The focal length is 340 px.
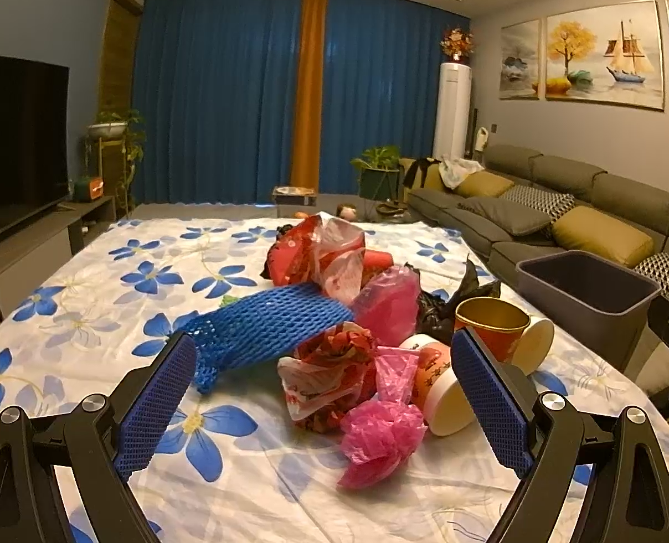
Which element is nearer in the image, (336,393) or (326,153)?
(336,393)

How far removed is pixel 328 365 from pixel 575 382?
0.297m

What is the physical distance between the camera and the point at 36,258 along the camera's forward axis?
3.507 feet

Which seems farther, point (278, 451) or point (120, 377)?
point (120, 377)

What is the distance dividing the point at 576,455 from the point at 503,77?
3639 millimetres

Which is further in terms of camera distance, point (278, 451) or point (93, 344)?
point (93, 344)

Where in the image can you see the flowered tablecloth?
[68,311]

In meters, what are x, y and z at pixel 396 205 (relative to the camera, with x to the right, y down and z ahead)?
(0.231, -0.241, 1.219)

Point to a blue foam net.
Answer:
(267, 328)

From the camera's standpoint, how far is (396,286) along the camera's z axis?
325 mm

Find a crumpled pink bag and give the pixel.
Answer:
(378, 439)

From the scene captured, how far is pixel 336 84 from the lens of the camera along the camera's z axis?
9.982ft

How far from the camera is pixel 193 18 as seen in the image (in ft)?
8.095

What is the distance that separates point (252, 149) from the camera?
316.0cm

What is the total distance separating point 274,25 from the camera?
268.1 centimetres

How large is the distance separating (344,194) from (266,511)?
11.215 ft

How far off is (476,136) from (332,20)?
6.550 feet

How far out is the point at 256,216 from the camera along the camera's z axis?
294.2cm

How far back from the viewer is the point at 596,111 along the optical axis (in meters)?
1.678

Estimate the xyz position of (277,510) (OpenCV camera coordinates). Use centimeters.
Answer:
(-3.7, 16.6, 18.7)
